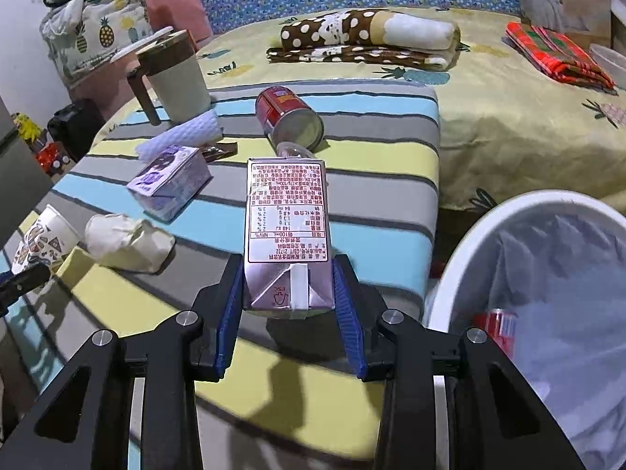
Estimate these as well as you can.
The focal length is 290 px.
Prompt: Determine the physical width of the can at <288, 119>. Use centimetres. Just the number.
Response: 4.7

Prompt: Straight-line distance, the white bin at <461, 292> to the can at <288, 119>? Use centimetres. Just the number.
Response: 19.9

Prompt: Which is at a greater distance from the camera, the white bin at <461, 292> or the can at <288, 119>?
Response: can

